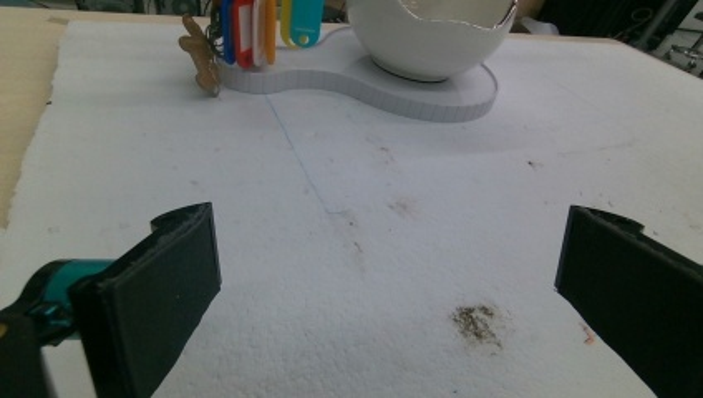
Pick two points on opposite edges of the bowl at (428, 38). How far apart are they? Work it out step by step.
Physical span ~ 10.8 cm
Edges: (360, 40), (501, 40)
Span in the image = 501 - 360 = 141 px
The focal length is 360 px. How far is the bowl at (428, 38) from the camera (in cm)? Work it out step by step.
Distance = focal length * physical span / span in the image = 360 * 10.8 / 141 = 27.6 cm
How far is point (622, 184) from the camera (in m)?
0.276
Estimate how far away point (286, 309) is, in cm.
14.9
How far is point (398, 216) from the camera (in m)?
0.202
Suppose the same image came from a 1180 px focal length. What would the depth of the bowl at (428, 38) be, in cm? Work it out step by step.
Distance = focal length * physical span / span in the image = 1180 * 10.8 / 141 = 90.4 cm
